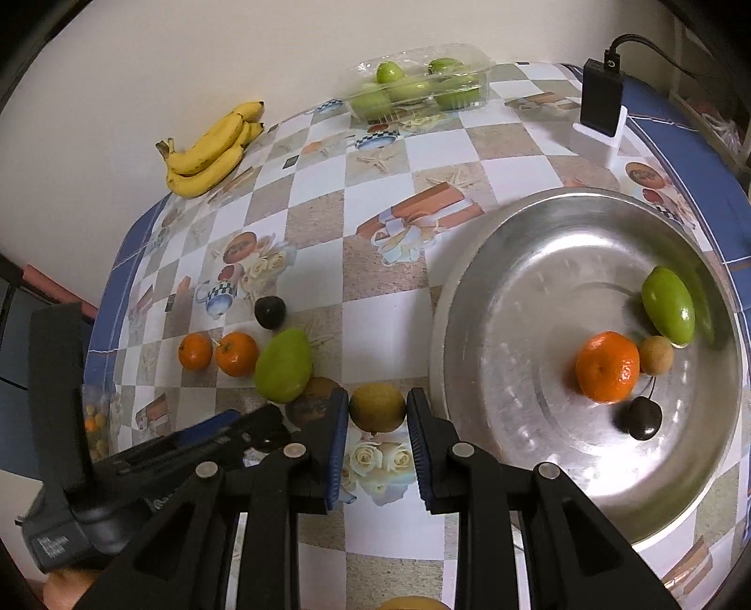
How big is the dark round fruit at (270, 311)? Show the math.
True size: about 2.7 cm
Edges: (270, 295), (270, 329)
Apparent size = 329 - 295 = 34 px
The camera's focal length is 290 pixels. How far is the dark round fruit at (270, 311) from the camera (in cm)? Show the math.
Depth = focal length * true size / apparent size = 290 * 2.7 / 34 = 23.0 cm
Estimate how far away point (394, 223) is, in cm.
22.2
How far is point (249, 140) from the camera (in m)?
0.387
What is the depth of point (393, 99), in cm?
25.3
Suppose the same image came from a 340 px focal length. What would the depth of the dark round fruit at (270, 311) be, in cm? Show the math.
Depth = focal length * true size / apparent size = 340 * 2.7 / 34 = 27.0 cm
